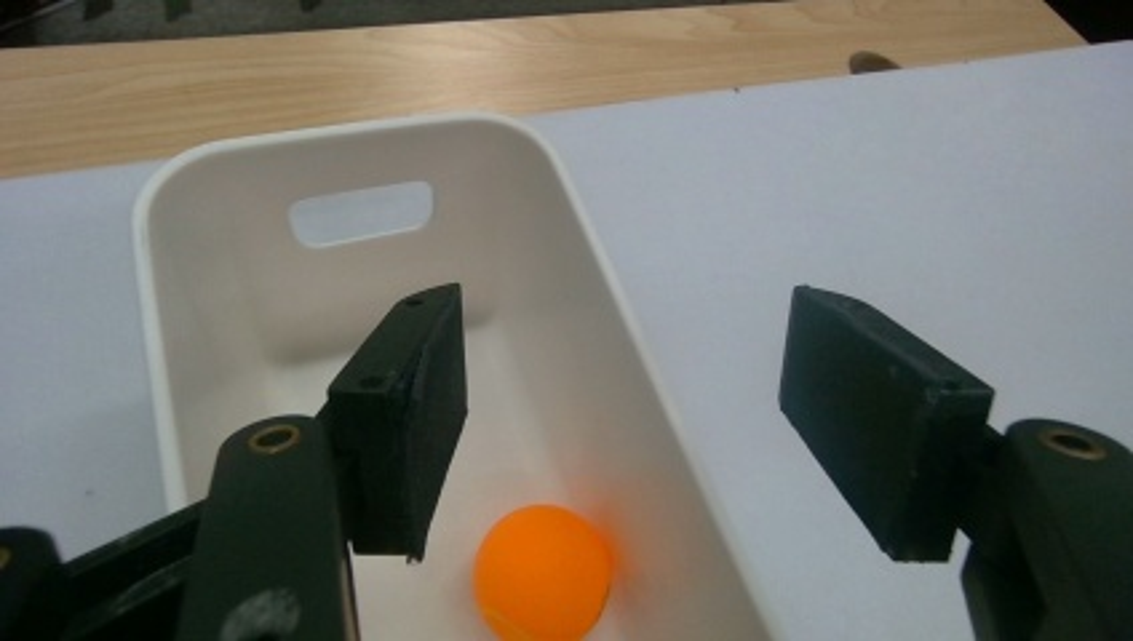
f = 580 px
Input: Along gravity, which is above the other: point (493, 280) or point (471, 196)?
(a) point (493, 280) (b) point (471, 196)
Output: (b)
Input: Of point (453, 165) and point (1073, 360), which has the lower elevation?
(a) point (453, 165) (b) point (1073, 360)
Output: (b)
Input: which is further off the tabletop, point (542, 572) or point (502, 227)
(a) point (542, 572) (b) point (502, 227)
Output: (b)
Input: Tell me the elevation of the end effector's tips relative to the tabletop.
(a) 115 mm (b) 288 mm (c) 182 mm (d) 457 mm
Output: (a)
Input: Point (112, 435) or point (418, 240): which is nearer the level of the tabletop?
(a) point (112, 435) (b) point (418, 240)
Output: (a)
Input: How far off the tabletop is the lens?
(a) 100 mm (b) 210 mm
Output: (b)
